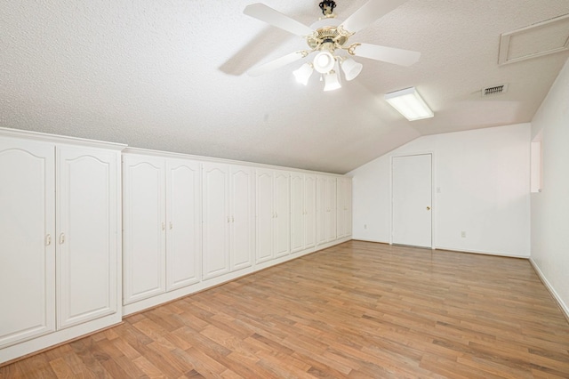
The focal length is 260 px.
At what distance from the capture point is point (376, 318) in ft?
8.69

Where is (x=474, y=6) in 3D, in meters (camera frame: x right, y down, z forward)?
(1.35, -1.30, 1.83)

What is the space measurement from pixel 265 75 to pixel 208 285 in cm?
282

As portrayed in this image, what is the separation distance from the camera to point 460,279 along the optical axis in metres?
3.82

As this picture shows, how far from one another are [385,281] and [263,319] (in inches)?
79.7

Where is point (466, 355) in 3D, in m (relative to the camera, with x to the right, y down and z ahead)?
(1.45, 1.32, 2.04)

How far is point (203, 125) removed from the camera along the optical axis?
2.99 meters

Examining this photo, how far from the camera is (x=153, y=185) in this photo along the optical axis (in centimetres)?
302

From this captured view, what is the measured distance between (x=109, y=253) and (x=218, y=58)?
2161 mm

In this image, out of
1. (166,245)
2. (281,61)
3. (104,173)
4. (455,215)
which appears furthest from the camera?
(455,215)

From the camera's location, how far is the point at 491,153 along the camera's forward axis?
5285mm

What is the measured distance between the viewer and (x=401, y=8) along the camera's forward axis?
72.5 inches

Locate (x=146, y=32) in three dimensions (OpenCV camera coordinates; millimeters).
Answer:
(-934, -1061, 1735)

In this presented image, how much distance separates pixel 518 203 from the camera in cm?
499

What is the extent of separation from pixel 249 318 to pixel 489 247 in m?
5.27

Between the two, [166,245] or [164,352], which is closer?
[164,352]

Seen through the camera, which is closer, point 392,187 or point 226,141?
point 226,141

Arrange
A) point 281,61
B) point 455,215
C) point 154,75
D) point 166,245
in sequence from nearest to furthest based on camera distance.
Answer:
point 281,61
point 154,75
point 166,245
point 455,215

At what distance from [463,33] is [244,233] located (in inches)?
140

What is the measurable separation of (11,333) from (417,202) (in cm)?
676

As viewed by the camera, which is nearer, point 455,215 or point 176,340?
point 176,340

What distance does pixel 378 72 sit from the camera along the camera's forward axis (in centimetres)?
284

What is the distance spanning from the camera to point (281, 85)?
8.94ft
